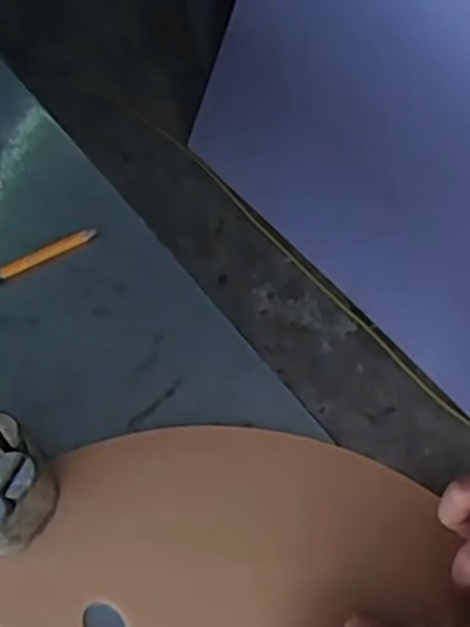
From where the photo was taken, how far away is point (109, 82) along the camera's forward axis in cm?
147.7

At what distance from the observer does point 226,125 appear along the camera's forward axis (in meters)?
1.42

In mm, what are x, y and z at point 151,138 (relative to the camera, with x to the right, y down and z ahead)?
(-153, -317, 1453)

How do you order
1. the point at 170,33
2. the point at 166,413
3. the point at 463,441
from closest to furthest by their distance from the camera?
the point at 166,413 < the point at 463,441 < the point at 170,33

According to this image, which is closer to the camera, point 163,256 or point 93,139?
point 163,256

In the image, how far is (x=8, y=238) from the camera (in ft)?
1.76

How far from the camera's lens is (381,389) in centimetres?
127.6

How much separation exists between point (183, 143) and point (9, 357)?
1020 millimetres

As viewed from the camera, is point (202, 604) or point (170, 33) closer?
point (202, 604)

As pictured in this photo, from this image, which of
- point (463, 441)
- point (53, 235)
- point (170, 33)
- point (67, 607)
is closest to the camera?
point (67, 607)

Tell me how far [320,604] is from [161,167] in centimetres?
110.9

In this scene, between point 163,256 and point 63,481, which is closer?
point 63,481

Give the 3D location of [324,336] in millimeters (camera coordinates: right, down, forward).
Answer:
(152, 40, 1324)

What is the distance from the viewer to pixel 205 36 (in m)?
1.56

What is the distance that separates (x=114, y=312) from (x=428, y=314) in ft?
3.08

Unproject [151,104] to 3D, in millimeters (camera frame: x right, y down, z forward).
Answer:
(-155, -385, 1483)

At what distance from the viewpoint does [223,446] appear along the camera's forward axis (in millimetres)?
472

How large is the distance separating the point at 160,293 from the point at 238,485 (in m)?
0.14

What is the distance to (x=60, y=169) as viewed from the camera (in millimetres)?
558

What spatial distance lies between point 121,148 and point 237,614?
1118mm

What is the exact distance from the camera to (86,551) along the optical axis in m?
0.44

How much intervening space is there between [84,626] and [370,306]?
100.1 centimetres

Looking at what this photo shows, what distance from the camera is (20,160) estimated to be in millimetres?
559
